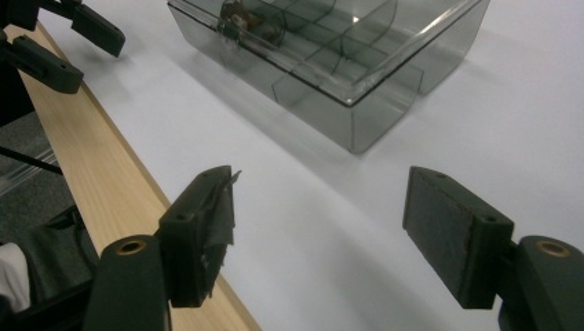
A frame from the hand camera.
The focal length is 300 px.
Operator: Assess if the point at (138,53) is at a larger distance from the camera than the box at (331,55). True or false?
Robot: true
Operator: What's the distance to the point at (15,188) from the camera position?
Robot: around 1099 millimetres
Operator: Who's farther from the camera here, the point at (562,149) or the point at (14,200)?
Robot: the point at (14,200)
Operator: What distance is there between the box at (331,55) and the point at (14,200)?
Robot: around 1348 millimetres
